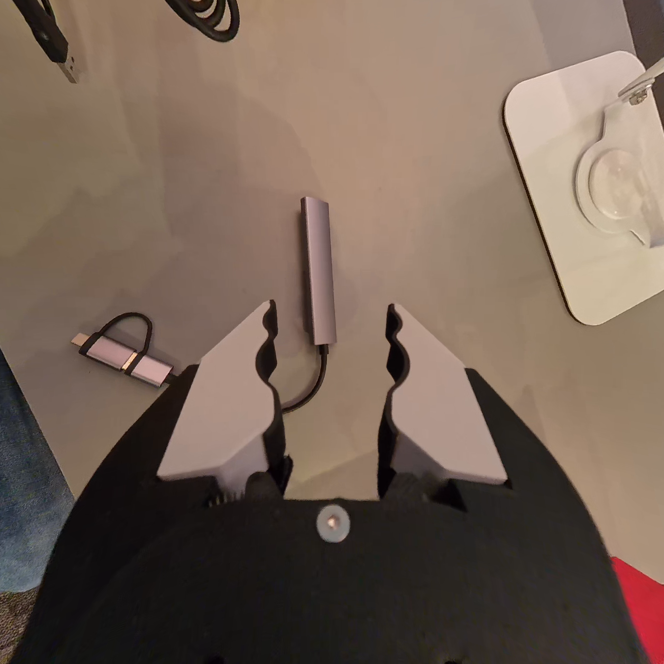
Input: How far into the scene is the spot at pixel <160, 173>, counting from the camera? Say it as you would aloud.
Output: One hundred ninety millimetres
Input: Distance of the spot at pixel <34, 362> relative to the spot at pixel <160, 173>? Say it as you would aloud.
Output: One hundred forty-seven millimetres
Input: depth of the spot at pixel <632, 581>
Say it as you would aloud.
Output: One hundred eighty-three millimetres
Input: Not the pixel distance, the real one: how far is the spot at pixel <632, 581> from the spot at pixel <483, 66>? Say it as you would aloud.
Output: Three hundred ninety-nine millimetres
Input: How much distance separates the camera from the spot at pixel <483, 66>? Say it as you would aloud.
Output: Two hundred thirty-seven millimetres
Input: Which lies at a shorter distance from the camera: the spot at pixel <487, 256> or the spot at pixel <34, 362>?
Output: The spot at pixel <34, 362>
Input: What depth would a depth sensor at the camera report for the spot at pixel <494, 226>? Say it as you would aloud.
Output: Two hundred forty-two millimetres
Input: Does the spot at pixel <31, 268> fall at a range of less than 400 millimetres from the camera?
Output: Yes
